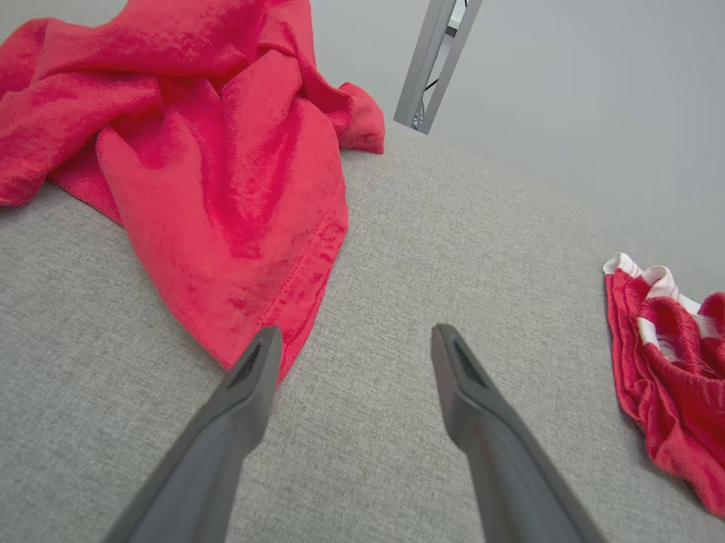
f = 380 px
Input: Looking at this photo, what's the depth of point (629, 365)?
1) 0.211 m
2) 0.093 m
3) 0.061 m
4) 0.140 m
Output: 1
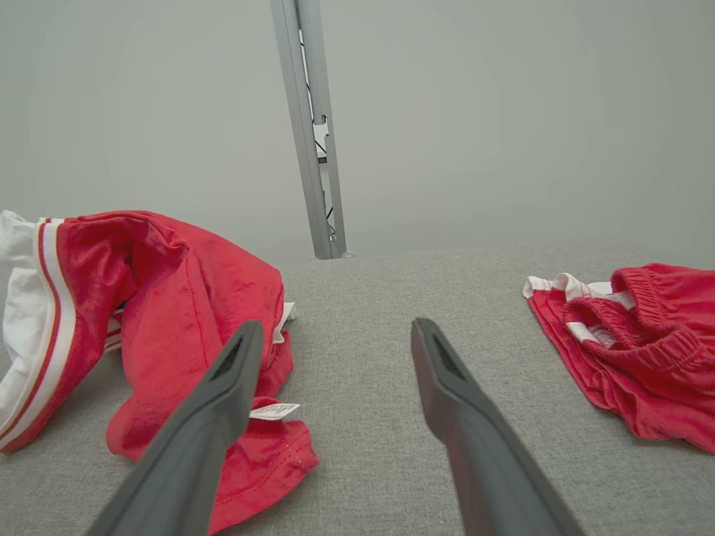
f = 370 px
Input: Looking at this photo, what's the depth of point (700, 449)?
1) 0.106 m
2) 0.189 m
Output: 2
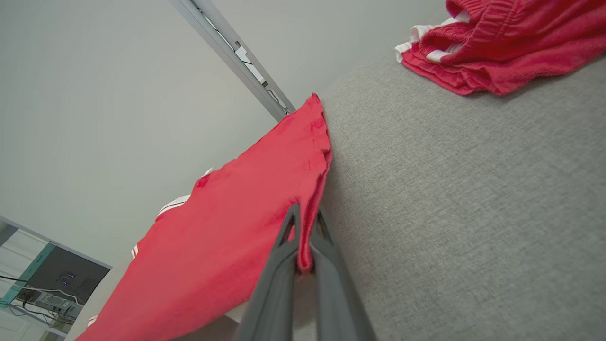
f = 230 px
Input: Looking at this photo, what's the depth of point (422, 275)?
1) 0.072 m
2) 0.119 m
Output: 2
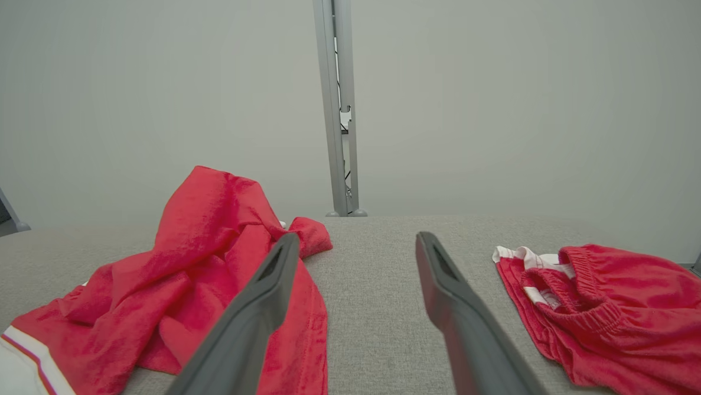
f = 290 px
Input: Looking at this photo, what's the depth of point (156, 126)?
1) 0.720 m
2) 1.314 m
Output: 1
